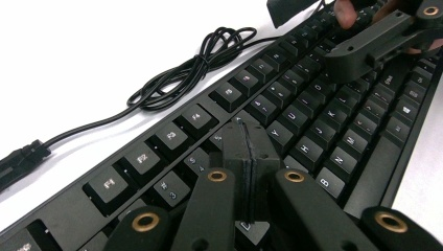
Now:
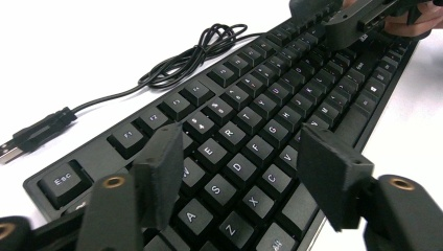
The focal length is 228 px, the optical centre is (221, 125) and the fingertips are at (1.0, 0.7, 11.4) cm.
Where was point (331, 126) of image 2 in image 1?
[359, 161]
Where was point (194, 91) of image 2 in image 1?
[194, 120]
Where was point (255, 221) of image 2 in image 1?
out of view
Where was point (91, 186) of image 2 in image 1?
out of view
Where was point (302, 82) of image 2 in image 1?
[322, 103]
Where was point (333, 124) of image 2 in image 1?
[361, 159]
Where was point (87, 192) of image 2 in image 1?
out of view
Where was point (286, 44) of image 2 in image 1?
[303, 54]
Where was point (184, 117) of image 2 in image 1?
[179, 156]
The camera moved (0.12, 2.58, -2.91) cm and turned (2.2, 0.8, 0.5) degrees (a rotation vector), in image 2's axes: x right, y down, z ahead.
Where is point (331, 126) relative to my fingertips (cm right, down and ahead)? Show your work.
Same point in image 1: (359, 161)
Lens distortion: small
Corrected for the turn = (359, 161) rotated by (-2.2, -0.8, -0.5) degrees = (356, 168)
Disparity in y = 168 − 126 = 42 px
Pixels from centre = 168 − 125 = 43 px
Depth = (focal length × move down − pixels from centre × move ahead) ÷ disparity = (228 × 2.58 − 43 × (-2.91)) ÷ 42 = (588.24 − (-125.13)) ÷ 42 = 713.37 ÷ 42 = 17.0 cm
Right of the camera = (x − centre x) × depth ÷ focal length = (331 − 221) × 17.0 ÷ 228 = 8.2 cm
Down from the camera = (y − centre y) × depth ÷ focal length = (126 − 125) × 17.0 ÷ 228 = 0.1 cm
Offset = (right, down, depth) − fingertips = (8.2, 0.1, 17.0) − (1.0, 0.7, 11.4) = (7.2, -0.6, 5.6) cm
Between the fingers? no
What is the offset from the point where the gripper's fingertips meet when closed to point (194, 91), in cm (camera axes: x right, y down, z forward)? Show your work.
Same point in image 1: (194, 120)
Lens distortion: small
Corrected for the turn = (194, 120) rotated by (-2.2, -0.8, -0.5) degrees = (191, 129)
Disparity in y = 129 − 91 = 38 px
Pixels from centre = 129 − 125 = 4 px
Depth = (focal length × move down − pixels from centre × move ahead) ÷ disparity = (228 × 2.58 − 4 × (-2.91)) ÷ 38 = (588.24 − (-11.64)) ÷ 38 = 599.88 ÷ 38 = 15.8 cm
Right of the camera = (x − centre x) × depth ÷ focal length = (194 − 221) × 15.8 ÷ 228 = -1.9 cm
Down from the camera = (y − centre y) × depth ÷ focal length = (91 − 125) × 15.8 ÷ 228 = -2.4 cm
Offset = (right, down, depth) − fingertips = (-1.9, -2.4, 15.8) − (1.0, 0.7, 11.4) = (-2.9, -3.1, 4.4) cm
Between the fingers? no
